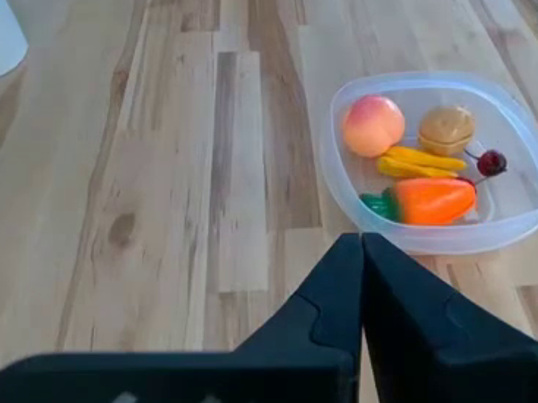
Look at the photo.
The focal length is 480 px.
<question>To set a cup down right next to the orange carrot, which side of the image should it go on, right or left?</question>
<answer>right</answer>
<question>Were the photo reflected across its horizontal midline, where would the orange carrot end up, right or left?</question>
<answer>right</answer>
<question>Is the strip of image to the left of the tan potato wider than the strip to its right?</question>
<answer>yes</answer>
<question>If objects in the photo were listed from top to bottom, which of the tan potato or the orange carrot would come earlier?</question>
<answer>the tan potato</answer>
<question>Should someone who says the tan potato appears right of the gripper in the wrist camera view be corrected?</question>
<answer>no</answer>
